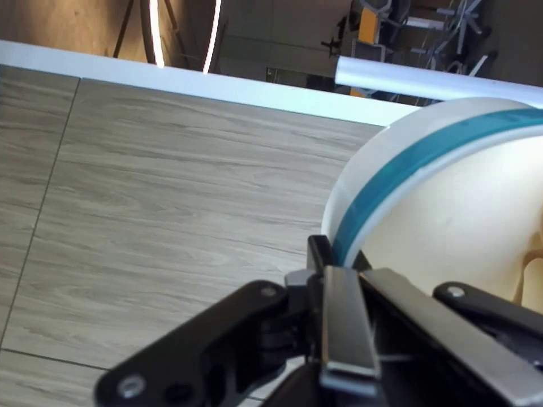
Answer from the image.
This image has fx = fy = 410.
- further back: point (204, 106) or the pot at (437, 211): Point (204, 106).
- 3D dist the pot at (437, 211) to point (179, 345): 0.14 m.
- distance from point (379, 40) to point (175, 339): 4.76 m.
- point (239, 276) to point (59, 125) straight line: 0.89 m.
- point (179, 345) depth value: 0.09 m.
- deeper of point (175, 339) and point (59, 125): Point (59, 125).
- Euclidean point (258, 154)–point (204, 106): 0.28 m.
- point (379, 40) distance from viewpoint: 4.37 m.
